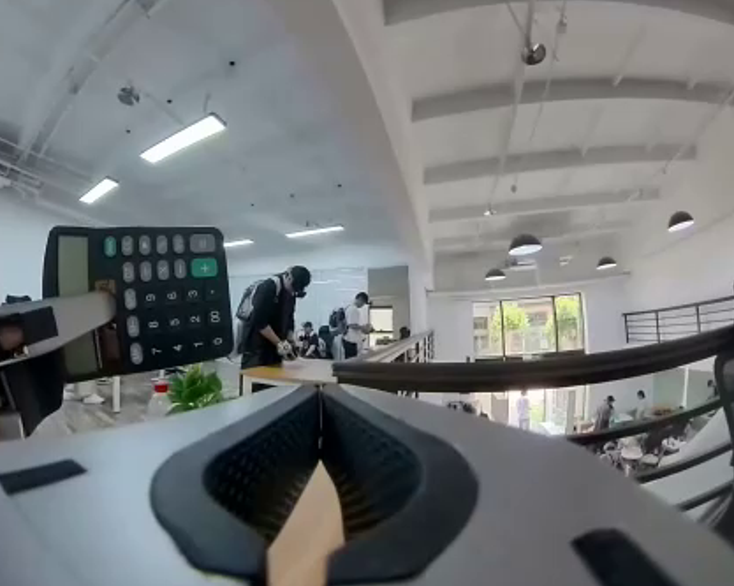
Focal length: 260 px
**Is the spot at pixel (194,95) more distant from the camera than 5 m? True or false?**
False

**Can you tell how far the spot at pixel (199,166) is from the camera?**
About 3.71 m

**Please determine whether the spot at pixel (324,206) is closer to the camera than the spot at pixel (453,256). True or false?**
True

**What's the straight distance from the spot at pixel (199,166) over to the spot at pixel (205,37)?**
About 2.59 m

